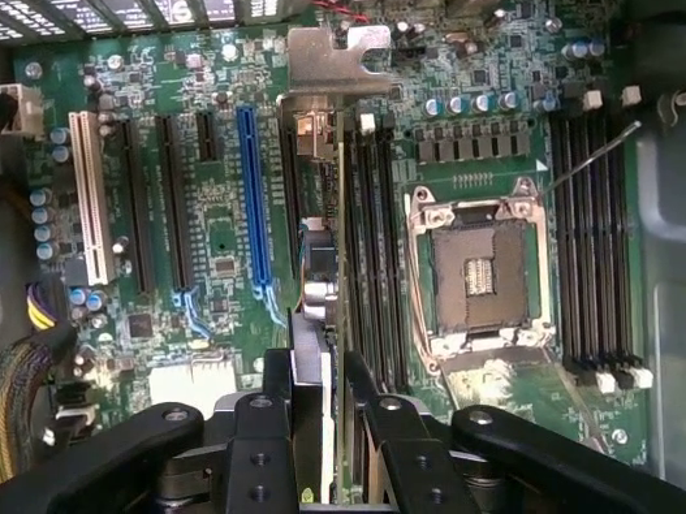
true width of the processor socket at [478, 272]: 77 mm
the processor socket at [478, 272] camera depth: 272 mm
